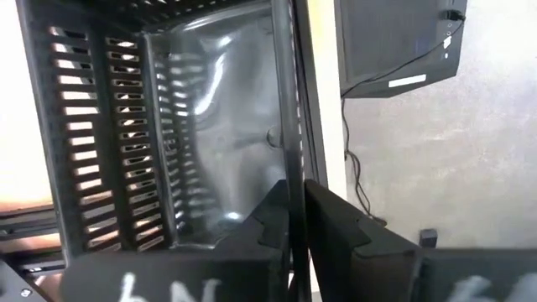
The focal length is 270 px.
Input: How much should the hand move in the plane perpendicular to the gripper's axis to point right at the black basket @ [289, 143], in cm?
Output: 0.4 left / 2.9 up
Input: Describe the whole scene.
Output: A black gripper is at the side of a black slatted plastic basket with a shiny grey surface visible inside it. To the right, a dark boxy object with a cable sits over a plain grey surface, and a pale strip runs between it and the basket.
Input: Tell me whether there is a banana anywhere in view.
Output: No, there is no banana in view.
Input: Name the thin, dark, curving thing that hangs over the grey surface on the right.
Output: A cable
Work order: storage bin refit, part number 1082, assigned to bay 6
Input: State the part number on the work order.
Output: 1082
